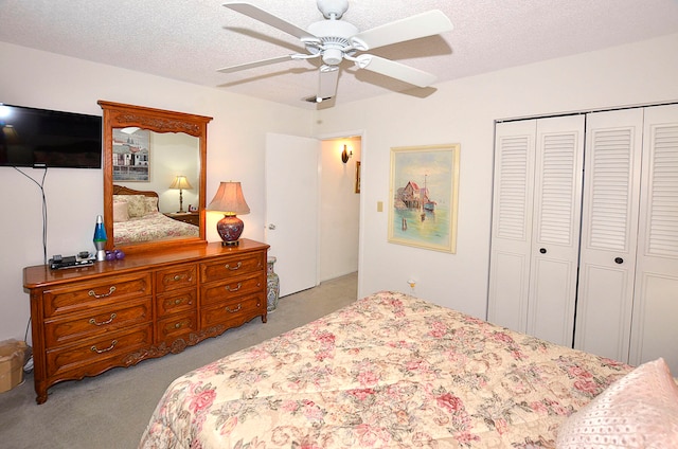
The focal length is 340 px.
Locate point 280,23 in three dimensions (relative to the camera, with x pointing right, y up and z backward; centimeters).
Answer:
(-25, 84, -142)

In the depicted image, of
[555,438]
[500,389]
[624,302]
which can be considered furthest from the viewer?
[624,302]

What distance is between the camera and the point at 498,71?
294cm

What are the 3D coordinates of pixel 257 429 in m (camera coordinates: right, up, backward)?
(-0.27, -0.69, -1.14)

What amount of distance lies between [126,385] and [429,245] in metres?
2.84

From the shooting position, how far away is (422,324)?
2.00 meters

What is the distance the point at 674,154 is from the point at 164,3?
331cm

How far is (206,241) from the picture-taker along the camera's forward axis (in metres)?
3.60

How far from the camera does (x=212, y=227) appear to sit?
3732 millimetres

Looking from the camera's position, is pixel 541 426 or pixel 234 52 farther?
pixel 234 52

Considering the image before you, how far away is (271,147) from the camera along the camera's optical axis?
4027 millimetres

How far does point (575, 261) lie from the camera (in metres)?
2.67

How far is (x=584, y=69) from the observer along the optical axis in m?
2.53

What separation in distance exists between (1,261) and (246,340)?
6.38 ft

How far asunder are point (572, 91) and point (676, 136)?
2.34 ft

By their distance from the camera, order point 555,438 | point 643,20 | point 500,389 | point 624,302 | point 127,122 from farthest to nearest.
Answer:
point 127,122, point 624,302, point 643,20, point 500,389, point 555,438

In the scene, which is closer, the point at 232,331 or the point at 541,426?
the point at 541,426

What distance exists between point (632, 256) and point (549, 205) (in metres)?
0.64

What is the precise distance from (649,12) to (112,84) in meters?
3.84

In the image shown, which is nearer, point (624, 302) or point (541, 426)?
point (541, 426)

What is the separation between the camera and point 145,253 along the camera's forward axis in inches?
122

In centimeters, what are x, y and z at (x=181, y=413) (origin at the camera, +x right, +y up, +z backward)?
(-60, -72, -129)

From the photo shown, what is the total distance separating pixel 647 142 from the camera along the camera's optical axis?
2.34 m
